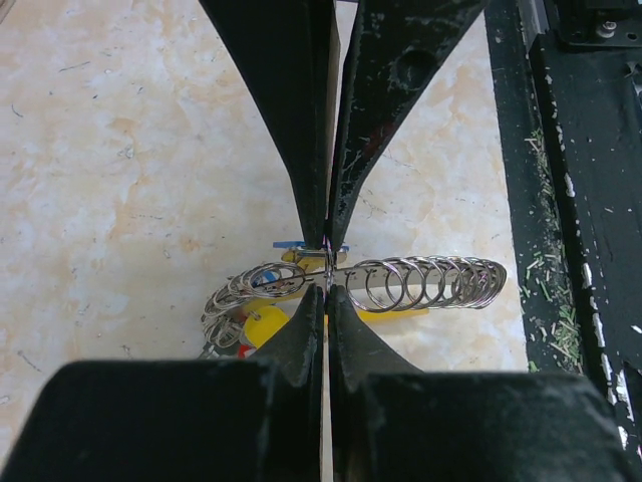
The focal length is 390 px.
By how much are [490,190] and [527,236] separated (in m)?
0.042

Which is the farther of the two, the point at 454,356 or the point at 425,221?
the point at 425,221

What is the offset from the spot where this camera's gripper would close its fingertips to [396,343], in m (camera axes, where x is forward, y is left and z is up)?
(0.076, -0.040, -0.040)

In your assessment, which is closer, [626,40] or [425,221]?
[425,221]

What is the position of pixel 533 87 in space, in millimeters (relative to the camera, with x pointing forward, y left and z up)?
(319, -170, 126)

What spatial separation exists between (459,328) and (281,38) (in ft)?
0.659

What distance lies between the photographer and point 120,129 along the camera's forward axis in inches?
11.20

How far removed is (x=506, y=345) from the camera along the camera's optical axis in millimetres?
225

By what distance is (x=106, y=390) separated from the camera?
0.107ft

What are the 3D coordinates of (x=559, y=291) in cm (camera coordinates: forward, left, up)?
(25.4, -15.2, -3.3)

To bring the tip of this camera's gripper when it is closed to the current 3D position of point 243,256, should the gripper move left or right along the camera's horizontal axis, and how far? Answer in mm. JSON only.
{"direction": "left", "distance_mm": 53}

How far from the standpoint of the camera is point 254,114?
289mm

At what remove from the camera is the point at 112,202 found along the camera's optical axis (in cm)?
26.1

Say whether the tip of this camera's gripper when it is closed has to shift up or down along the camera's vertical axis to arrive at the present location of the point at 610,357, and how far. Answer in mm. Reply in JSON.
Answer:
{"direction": "down", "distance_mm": 47}

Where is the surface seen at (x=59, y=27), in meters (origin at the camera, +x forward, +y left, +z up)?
(0.325, 0.223, 0.179)

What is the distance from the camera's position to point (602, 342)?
0.224m

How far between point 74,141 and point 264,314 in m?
0.211

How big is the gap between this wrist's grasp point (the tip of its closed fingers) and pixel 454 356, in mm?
113

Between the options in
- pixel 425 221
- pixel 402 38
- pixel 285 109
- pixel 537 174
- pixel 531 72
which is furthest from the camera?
pixel 531 72

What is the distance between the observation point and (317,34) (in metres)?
0.071

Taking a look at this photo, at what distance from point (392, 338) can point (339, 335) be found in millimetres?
142

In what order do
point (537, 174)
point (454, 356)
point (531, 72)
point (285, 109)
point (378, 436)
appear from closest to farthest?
1. point (378, 436)
2. point (285, 109)
3. point (454, 356)
4. point (537, 174)
5. point (531, 72)

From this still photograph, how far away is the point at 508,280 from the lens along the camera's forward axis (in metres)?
0.239

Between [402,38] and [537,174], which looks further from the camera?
[537,174]

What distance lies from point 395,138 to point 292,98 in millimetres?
211

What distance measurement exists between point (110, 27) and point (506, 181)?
1.111 feet

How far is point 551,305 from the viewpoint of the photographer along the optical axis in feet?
0.822
